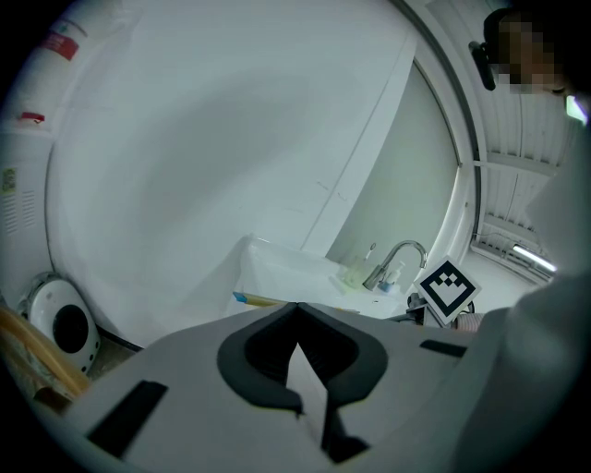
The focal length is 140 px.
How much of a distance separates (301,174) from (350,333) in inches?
13.31

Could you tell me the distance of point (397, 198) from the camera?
0.667 meters

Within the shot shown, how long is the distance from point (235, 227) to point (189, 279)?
0.641ft

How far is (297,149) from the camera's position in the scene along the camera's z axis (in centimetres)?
30.5

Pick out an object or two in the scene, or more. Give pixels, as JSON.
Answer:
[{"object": "blade", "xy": [255, 300]}]

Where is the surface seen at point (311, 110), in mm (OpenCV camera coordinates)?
(42, -318, 279)

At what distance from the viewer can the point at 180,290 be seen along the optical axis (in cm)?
31.3

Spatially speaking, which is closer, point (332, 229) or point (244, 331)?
point (244, 331)

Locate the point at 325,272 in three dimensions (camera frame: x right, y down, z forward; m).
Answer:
(0.096, 0.115, 0.428)

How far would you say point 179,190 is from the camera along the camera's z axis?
24.8 cm

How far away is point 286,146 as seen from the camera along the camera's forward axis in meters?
0.295

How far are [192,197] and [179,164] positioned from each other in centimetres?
7.9

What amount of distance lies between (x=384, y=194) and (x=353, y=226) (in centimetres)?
25.2

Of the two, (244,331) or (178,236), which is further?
(178,236)

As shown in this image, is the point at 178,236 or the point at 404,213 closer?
the point at 178,236

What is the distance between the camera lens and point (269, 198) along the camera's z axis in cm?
32.4

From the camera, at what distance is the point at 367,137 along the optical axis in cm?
34.8

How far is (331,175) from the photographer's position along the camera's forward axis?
353 mm
